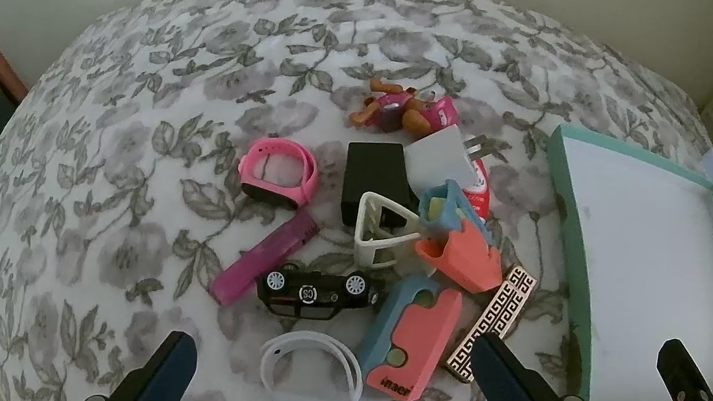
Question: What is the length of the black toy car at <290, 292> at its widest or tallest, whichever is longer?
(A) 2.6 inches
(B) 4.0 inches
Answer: (A)

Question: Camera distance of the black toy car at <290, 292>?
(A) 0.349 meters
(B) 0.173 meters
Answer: (B)

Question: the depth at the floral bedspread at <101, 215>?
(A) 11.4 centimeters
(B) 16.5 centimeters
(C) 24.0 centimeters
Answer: (C)

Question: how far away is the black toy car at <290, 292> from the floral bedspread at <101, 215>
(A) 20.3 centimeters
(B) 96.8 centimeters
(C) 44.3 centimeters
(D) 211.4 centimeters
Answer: (A)

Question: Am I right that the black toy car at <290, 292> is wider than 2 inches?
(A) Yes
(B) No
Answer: (B)

